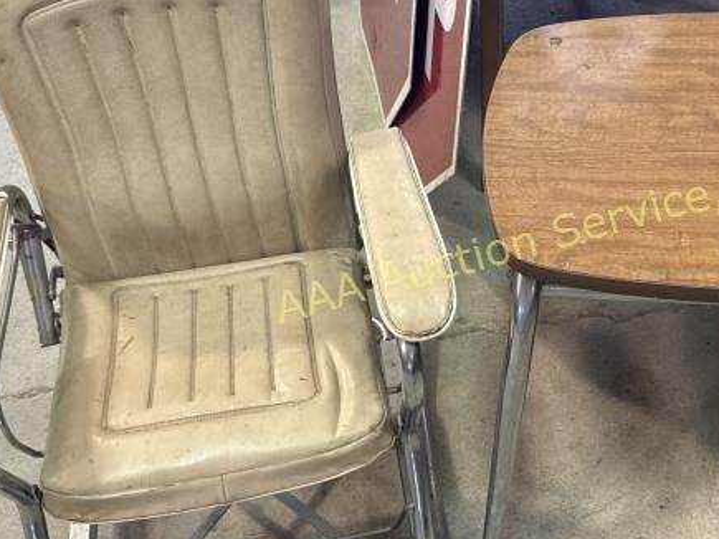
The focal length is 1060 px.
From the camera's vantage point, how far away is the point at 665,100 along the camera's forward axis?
3.81 ft

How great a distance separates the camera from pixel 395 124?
1.70 m

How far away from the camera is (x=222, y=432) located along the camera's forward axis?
43.4 inches

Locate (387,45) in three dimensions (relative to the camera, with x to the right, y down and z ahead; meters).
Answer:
(0.05, -0.37, 1.75)

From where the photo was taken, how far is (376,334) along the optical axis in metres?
1.20

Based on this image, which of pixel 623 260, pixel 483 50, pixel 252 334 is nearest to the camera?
pixel 623 260

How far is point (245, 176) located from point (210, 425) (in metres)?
0.30

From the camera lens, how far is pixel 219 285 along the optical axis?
1294 millimetres

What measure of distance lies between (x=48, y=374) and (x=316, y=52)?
0.78 metres

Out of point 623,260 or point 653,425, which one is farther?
point 653,425

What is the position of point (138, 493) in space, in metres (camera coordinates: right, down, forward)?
(-0.21, 0.22, 1.10)

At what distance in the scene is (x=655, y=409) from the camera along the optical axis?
4.89 feet

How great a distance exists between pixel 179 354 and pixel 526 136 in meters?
0.45

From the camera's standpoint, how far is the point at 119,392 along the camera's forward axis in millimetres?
1179

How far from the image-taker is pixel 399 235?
3.43 ft

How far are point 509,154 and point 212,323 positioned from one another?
39 centimetres

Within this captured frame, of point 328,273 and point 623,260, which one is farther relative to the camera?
point 328,273

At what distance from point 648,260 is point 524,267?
0.12 meters

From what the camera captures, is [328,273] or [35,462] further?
[35,462]

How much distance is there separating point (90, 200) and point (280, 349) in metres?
0.28

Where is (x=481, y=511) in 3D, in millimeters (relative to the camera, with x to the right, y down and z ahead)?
(164, 321, 1407)

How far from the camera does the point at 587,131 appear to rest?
113 cm

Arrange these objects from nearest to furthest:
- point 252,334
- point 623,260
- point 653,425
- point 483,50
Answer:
point 623,260 < point 252,334 < point 653,425 < point 483,50
